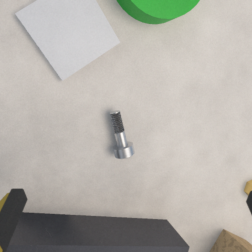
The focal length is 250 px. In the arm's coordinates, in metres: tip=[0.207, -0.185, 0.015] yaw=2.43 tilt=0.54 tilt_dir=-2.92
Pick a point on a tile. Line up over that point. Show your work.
Tile: at (68, 32)
Spot straight below the gripper: (100, 149)
Offset right in the image: about -0.019 m
Offset up in the image: about 0.080 m
Image right, in the arm's axes = (cos(yaw), sin(yaw)) = (cos(2.43), sin(2.43)) = (-0.757, 0.653)
Image up, in the arm's axes = (-sin(yaw), cos(yaw)) = (-0.653, -0.757)
Move = offset right * image right + offset up * image up = -0.019 * (-0.757, 0.653) + 0.080 * (-0.653, -0.757) = (-0.038, -0.073) m
Target = tip + move = (0.207, -0.185) + (-0.038, -0.073) = (0.169, -0.258) m
Distance to move = sqrt((-0.038)^2 + (-0.073)^2) = 0.082 m
Already lined up (within 0.02 m)? 0.082 >= 0.02, so no
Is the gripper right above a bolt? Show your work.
Bolt: at (122, 144)
Spot straight below the gripper: (100, 149)
Offset right in the image: about 0.014 m
Offset up in the image: about 0.005 m
Image right, in the arm's axes = (cos(yaw), sin(yaw)) = (cos(2.43), sin(2.43)) = (-0.757, 0.653)
Image up, in the arm's axes = (-sin(yaw), cos(yaw)) = (-0.653, -0.757)
Move = offset right * image right + offset up * image up = 0.014 * (-0.757, 0.653) + 0.005 * (-0.653, -0.757) = (-0.014, 0.005) m
Target = tip + move = (0.207, -0.185) + (-0.014, 0.005) = (0.193, -0.180) m
Distance to move = sqrt((-0.014)^2 + 0.005^2) = 0.015 m
Lined up (within 0.02 m)? 0.015 < 0.02, so yes
